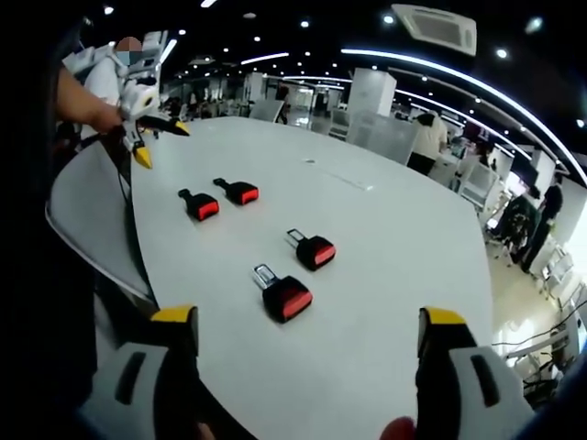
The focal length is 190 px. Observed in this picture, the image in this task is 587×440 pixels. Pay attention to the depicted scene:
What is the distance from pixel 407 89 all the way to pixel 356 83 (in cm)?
200.7

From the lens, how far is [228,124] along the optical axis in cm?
130.7

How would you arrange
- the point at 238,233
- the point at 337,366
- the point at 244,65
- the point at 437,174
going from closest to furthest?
the point at 337,366, the point at 238,233, the point at 437,174, the point at 244,65

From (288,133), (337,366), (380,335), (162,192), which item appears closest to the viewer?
(337,366)

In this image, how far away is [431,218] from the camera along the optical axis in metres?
0.506

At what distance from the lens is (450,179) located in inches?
85.44

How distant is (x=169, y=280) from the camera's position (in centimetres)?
22.4

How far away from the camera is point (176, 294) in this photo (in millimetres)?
210

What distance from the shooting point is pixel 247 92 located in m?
5.530

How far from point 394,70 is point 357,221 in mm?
5801

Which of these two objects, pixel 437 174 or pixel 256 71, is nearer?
pixel 437 174

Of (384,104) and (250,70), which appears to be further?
(250,70)

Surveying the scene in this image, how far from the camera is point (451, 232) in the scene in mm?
462

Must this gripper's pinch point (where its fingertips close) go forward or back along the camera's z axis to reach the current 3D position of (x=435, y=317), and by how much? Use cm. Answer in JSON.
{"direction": "back", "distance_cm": 4.8}

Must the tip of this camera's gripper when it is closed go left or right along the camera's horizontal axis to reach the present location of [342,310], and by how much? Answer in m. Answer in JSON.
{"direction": "right", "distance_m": 0.053}

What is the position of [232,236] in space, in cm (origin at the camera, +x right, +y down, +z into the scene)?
(-11.7, 2.0, 32.2)

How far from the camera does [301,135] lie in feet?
3.807

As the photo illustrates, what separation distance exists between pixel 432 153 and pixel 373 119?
1.696 m

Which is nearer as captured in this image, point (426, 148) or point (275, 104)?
point (275, 104)

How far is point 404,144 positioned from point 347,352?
1152mm

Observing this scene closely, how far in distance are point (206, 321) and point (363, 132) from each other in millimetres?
1287

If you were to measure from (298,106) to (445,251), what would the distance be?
6796mm

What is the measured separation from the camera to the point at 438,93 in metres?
3.819

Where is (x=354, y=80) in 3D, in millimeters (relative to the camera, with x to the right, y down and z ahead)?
(1525, -4040, 4185)

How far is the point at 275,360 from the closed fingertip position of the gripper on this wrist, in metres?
0.103

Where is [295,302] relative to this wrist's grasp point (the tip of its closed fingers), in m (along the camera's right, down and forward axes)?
(-0.009, 0.030, 0.087)

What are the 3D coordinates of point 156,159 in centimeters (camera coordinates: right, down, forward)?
(-56.8, -25.4, 58.2)
